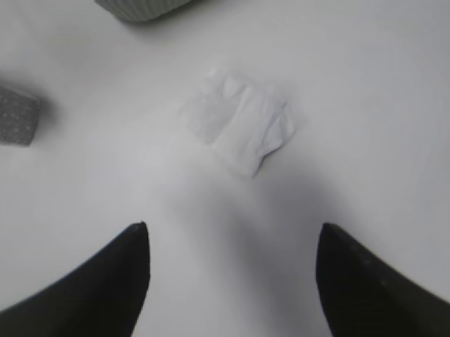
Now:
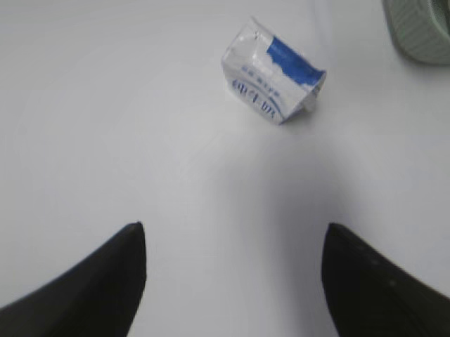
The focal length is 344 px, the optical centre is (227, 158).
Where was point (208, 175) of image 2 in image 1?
out of view
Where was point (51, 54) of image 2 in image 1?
out of view
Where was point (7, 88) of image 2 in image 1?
out of view
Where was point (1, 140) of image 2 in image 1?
out of view
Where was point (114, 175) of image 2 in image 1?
out of view
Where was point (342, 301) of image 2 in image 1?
on the gripper
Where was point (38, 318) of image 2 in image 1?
on the gripper
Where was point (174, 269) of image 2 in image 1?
out of view
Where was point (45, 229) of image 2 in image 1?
out of view
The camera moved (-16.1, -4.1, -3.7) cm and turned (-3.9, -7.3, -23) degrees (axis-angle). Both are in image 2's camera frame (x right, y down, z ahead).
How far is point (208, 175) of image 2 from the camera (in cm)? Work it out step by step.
Same point in image 1: out of view, so can't triangulate
Estimated depth ~ 34.5 cm
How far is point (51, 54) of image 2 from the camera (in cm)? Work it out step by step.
Same point in image 1: out of view, so can't triangulate
Estimated depth ~ 35.7 cm
